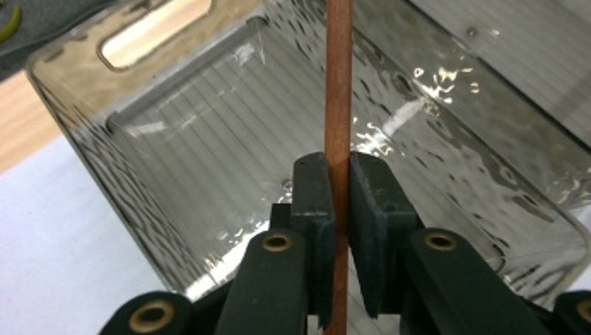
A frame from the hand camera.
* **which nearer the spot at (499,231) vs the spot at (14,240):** The spot at (499,231).
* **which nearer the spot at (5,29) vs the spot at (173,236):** The spot at (173,236).
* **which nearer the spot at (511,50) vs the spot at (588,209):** The spot at (588,209).
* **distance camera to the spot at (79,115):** 24.2 cm.
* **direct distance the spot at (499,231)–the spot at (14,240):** 31.0 cm.
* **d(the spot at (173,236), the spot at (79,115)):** 10.1 cm.
